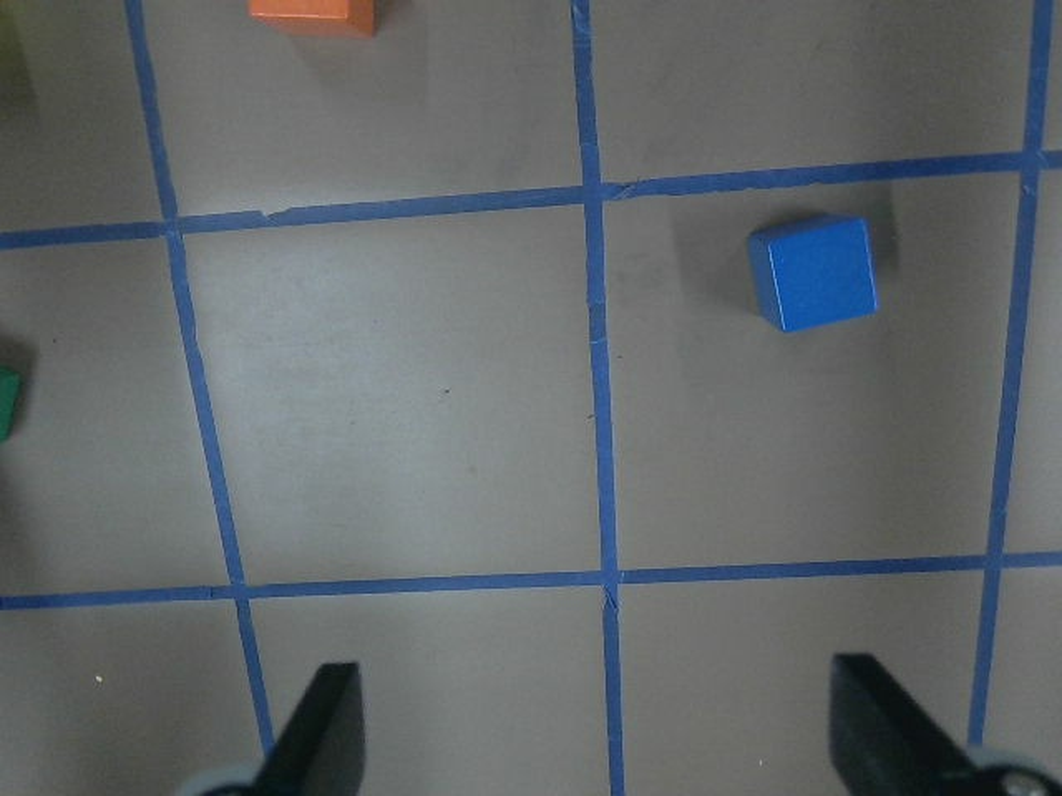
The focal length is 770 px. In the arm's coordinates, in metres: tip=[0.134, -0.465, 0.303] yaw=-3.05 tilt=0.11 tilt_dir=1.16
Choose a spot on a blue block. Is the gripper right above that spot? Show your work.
Blue block: pixel (813, 266)
Going straight down, the gripper lands at: (585, 393)
Gap right in the picture ≈ 0.115 m
Gap up in the picture ≈ 0.075 m
Picture right, in the arm's axes = (cos(yaw), sin(yaw)) = (cos(-3.05), sin(-3.05)) = (-0.996, -0.091)
Picture up, in the arm's axes = (-sin(yaw), cos(yaw)) = (0.091, -0.996)
Move = gap right × picture right + gap up × picture up = 0.115 × (-0.996, -0.091) + 0.075 × (0.091, -0.996) = (-0.108, -0.085) m
Target = tip + move = (0.134, -0.465) + (-0.108, -0.085) = (0.026, -0.550) m
Distance to move = √((-0.108)² + (-0.085)²) = 0.137 m
Lined up (within 0.02 m)? 0.137 ≥ 0.02, so no
